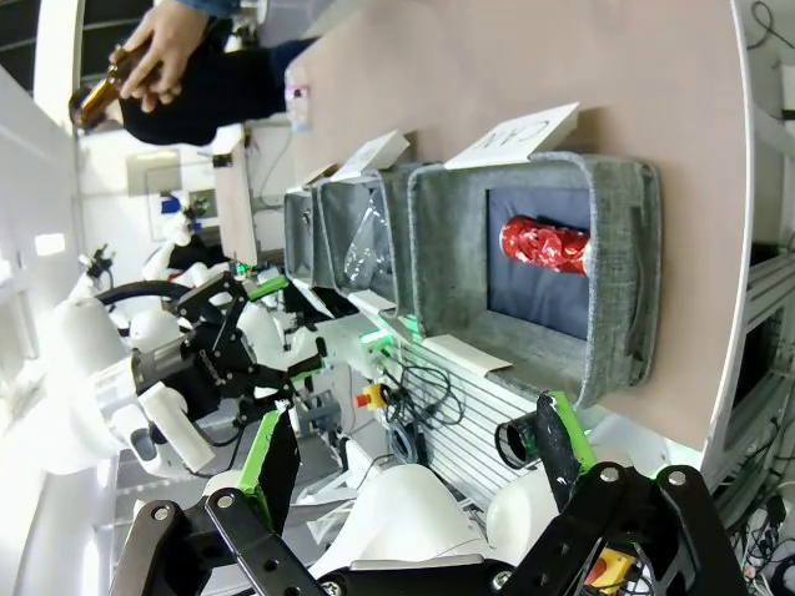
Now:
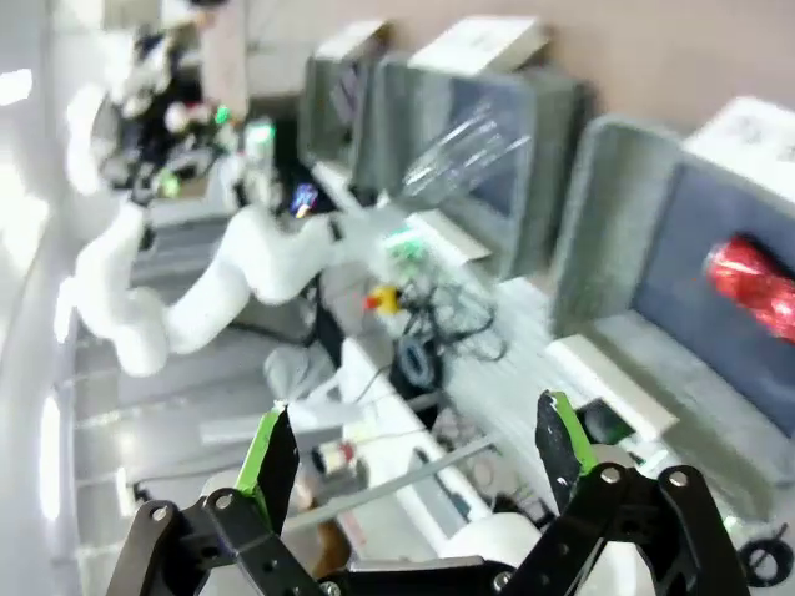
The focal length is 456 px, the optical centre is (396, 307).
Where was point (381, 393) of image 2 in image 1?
[375, 474]
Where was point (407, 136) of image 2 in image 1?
[346, 240]
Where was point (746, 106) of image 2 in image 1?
[495, 131]
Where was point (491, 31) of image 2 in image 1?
[373, 147]
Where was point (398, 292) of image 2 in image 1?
[382, 388]
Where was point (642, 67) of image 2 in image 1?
[458, 140]
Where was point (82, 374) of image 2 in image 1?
[122, 520]
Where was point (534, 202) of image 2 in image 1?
[403, 250]
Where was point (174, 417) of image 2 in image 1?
hidden
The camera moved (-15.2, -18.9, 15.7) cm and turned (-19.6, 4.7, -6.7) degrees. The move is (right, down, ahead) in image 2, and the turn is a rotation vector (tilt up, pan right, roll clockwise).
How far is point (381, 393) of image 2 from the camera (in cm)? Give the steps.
In image 1: (375, 474)
Lens distortion: too large to triangulate
Estimated depth ≈ 112.5 cm
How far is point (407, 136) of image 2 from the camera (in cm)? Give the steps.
In image 1: (346, 240)
Lens distortion: too large to triangulate
Estimated depth ≈ 63.2 cm
